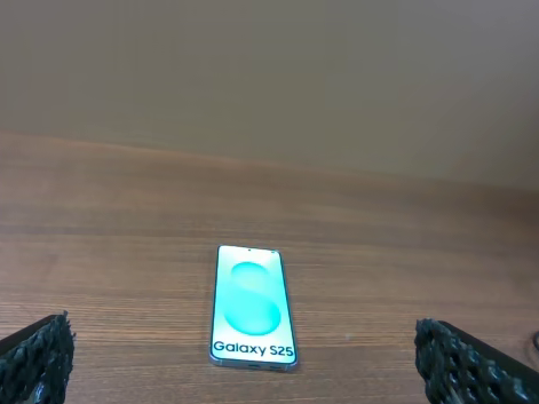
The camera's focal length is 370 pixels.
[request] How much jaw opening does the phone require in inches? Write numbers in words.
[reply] Three inches.
